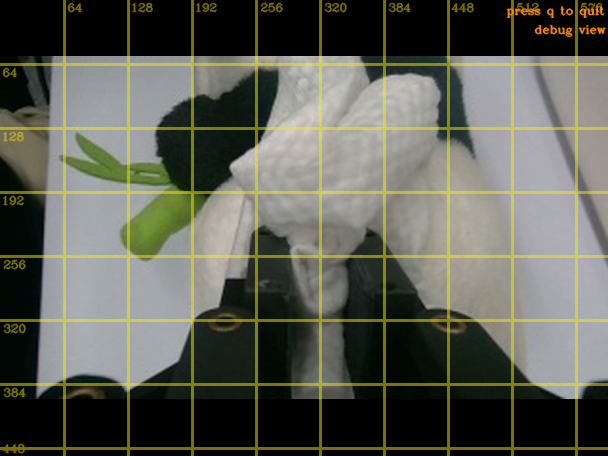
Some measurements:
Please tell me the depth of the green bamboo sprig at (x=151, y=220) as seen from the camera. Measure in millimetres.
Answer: 149
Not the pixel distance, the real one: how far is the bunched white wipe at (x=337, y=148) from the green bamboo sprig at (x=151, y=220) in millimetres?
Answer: 92
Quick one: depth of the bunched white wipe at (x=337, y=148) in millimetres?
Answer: 84
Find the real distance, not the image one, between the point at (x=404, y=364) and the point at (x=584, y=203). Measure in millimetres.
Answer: 242
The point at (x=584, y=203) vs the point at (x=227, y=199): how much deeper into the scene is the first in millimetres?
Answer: 153
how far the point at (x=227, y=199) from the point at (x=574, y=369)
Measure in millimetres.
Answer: 213
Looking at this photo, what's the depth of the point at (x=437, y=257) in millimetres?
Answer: 108
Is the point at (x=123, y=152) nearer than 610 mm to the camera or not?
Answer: yes
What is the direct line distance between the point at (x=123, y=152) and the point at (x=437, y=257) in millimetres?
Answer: 209
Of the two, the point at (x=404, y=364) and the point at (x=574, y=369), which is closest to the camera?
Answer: point at (x=404, y=364)
